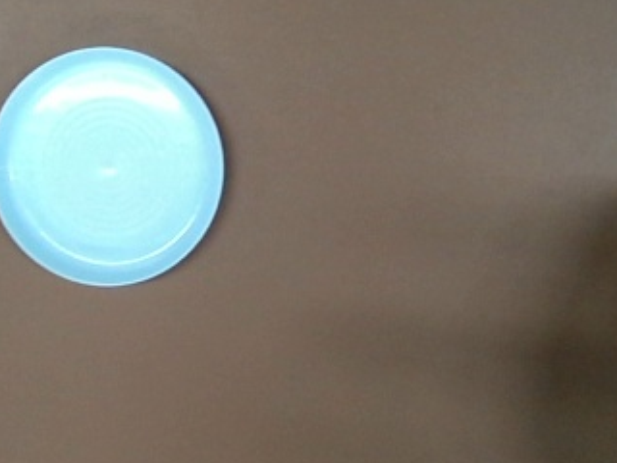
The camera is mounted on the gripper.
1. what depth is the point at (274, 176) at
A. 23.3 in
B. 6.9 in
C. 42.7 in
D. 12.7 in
A. 23.3 in
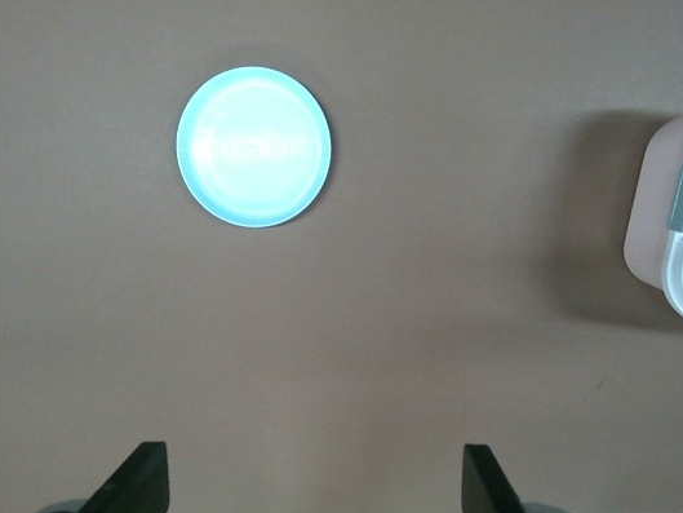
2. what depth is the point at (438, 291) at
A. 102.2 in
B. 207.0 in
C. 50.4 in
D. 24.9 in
D. 24.9 in
